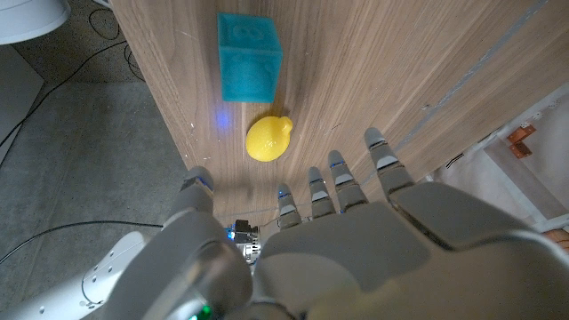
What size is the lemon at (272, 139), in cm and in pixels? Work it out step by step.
Physical size ≈ 6.5 cm
Endpoints: (246, 139), (289, 139)
Size in the image = 289 − 246 = 43 px
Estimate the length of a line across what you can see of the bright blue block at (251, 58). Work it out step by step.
Physical size ≈ 5.3 cm
Endpoints: (220, 58), (281, 58)
Size in the image = 281 − 220 = 61 px
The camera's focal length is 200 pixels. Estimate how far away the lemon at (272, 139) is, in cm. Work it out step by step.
Depth = focal length × physical size ÷ size in the image = 200 × 6.5 ÷ 43 = 30.2 cm
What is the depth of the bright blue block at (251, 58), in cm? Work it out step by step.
Depth = focal length × physical size ÷ size in the image = 200 × 5.3 ÷ 61 = 17.4 cm
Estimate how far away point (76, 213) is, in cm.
83.0
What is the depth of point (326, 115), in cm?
33.5
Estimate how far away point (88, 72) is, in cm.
107.4
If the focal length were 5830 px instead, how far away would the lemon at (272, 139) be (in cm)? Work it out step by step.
Depth = focal length × physical size ÷ size in the image = 5830 × 6.5 ÷ 43 = 881.3 cm
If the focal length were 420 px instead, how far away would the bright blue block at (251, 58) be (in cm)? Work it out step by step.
Depth = focal length × physical size ÷ size in the image = 420 × 5.3 ÷ 61 = 36.5 cm
